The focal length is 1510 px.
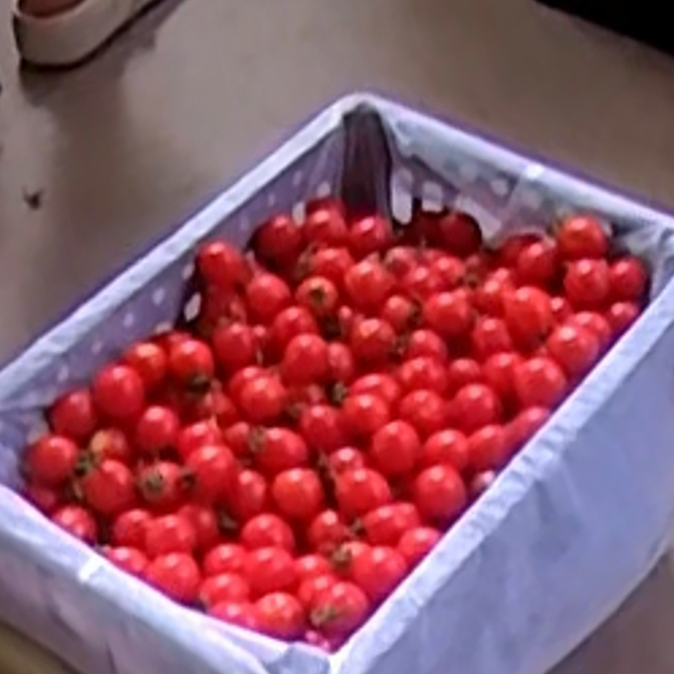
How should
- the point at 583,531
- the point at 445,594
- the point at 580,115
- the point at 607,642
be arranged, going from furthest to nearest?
1. the point at 580,115
2. the point at 607,642
3. the point at 583,531
4. the point at 445,594

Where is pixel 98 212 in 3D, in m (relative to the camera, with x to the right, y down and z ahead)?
(-0.173, -0.090, 1.093)

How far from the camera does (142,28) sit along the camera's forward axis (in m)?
1.13

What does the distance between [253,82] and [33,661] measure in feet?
1.91

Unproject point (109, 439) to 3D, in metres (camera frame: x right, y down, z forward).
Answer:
(-0.110, 0.050, 0.723)

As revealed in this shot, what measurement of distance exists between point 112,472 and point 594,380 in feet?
0.75

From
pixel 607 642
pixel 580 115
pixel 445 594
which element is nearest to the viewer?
pixel 445 594

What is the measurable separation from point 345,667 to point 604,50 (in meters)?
0.67

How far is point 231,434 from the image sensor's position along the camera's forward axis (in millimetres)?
717

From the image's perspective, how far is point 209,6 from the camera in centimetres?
117.5

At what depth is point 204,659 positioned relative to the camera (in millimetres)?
611

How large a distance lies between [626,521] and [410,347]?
0.14 m

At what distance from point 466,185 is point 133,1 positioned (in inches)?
15.85

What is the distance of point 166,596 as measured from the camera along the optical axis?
65.6 cm

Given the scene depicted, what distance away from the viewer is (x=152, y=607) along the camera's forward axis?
0.62 m

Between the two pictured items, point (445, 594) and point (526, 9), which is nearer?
point (445, 594)

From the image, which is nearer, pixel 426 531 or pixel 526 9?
pixel 426 531

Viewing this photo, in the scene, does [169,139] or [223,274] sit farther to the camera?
[169,139]

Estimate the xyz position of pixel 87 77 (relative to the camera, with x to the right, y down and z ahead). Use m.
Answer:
(-0.188, -0.196, 1.141)

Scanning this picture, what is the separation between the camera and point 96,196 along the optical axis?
3.566 feet

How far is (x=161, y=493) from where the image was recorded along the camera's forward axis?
0.70 m

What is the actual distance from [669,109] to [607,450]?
0.46 m

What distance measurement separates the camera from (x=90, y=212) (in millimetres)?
1088
